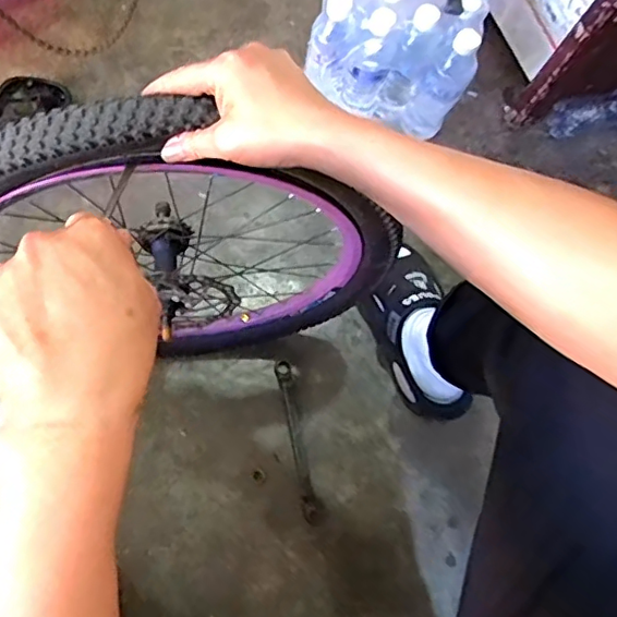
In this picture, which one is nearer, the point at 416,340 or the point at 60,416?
the point at 60,416

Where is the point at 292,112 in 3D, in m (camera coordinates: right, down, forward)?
(-0.012, -0.130, 0.394)

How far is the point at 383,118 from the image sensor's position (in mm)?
1001

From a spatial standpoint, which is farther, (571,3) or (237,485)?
(571,3)

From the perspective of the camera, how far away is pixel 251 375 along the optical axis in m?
0.870

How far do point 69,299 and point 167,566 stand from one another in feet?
2.029

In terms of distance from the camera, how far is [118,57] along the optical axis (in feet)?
3.178

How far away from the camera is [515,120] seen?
104.4 centimetres

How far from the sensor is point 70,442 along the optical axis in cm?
24.0

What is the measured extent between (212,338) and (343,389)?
7.91 inches

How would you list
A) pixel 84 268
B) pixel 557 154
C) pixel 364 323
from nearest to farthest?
pixel 84 268
pixel 364 323
pixel 557 154

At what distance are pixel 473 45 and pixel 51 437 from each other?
790 millimetres

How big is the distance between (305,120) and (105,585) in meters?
0.288

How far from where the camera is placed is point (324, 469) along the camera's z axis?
2.770 feet

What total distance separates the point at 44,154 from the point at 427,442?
0.662m

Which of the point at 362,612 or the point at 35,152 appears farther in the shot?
the point at 362,612

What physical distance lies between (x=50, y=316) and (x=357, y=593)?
676 mm

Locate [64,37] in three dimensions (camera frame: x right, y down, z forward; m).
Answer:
(-0.421, -0.467, 0.969)

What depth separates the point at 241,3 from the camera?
1052 mm

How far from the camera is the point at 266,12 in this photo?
1054 millimetres

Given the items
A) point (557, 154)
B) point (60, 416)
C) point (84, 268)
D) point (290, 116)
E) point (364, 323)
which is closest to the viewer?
point (60, 416)

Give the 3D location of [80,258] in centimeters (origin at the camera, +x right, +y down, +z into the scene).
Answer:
(-10.8, -2.4, 27.5)

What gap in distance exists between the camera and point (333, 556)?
820 millimetres
